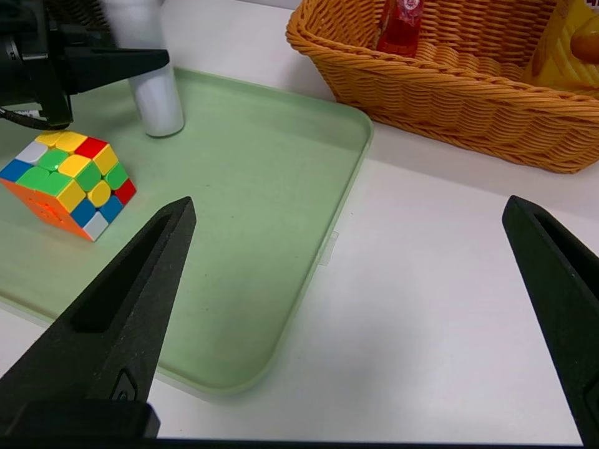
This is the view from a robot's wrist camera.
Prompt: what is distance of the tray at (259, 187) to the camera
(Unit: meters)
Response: ~0.346 m.

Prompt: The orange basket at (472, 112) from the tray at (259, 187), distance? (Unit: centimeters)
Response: ~17.9 cm.

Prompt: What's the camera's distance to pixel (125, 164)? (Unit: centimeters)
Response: ~36.8 cm.

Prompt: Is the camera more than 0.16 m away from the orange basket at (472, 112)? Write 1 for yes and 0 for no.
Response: 1

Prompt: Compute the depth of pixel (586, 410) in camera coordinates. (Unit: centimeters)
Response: ~8.1 cm.

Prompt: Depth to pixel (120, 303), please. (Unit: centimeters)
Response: ~8.7 cm.

